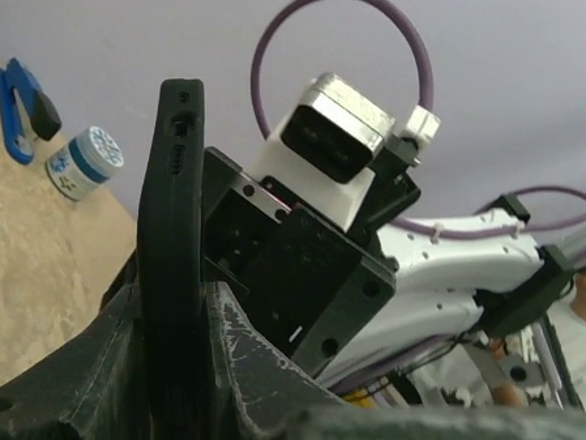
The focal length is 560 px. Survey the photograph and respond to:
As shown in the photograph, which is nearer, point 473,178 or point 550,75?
point 550,75

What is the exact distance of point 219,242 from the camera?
0.277m

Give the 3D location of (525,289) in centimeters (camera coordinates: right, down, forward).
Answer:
(20.6, 6.2, 54.4)

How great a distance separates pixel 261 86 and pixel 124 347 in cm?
66.3

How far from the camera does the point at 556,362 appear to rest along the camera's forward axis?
0.781 m

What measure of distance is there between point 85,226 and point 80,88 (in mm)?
208

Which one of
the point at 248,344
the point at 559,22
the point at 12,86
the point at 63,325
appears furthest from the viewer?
the point at 559,22

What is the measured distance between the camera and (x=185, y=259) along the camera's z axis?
0.364 ft

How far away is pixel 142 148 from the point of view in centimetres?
75.4

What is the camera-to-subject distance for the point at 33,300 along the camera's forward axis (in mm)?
483

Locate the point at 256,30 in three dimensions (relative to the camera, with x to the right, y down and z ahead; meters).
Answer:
(-0.048, -0.239, 0.701)

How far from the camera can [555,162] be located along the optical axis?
0.787 meters

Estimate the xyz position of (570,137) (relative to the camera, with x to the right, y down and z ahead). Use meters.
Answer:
(0.352, -0.107, 0.775)

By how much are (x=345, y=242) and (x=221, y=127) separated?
51.4cm

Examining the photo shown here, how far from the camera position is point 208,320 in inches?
4.41

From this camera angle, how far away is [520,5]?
705 millimetres

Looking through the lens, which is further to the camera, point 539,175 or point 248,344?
point 539,175

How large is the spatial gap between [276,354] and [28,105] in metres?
0.596

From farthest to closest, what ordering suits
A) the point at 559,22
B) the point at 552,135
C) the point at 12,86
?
the point at 552,135 → the point at 559,22 → the point at 12,86

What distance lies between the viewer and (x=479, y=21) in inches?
27.92

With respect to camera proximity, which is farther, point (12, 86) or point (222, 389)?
point (12, 86)

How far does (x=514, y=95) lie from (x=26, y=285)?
0.621 m

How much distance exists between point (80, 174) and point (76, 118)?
15.3 cm
